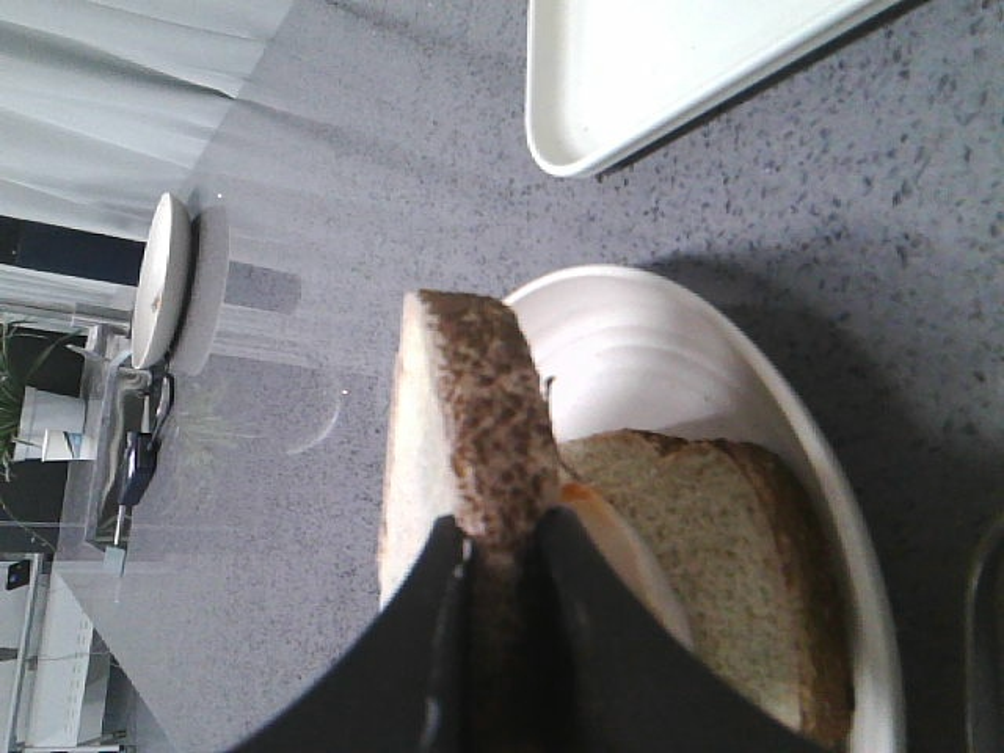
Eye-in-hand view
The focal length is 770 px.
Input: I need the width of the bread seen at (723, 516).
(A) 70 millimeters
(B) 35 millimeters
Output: B
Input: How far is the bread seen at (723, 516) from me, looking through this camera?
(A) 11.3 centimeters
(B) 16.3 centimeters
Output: B
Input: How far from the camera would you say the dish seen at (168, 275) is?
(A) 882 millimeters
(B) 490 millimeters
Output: A
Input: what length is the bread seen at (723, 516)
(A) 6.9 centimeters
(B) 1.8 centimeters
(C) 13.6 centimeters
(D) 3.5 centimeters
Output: A
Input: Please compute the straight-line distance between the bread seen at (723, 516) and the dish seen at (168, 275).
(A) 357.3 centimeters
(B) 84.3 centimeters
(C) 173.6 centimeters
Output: B
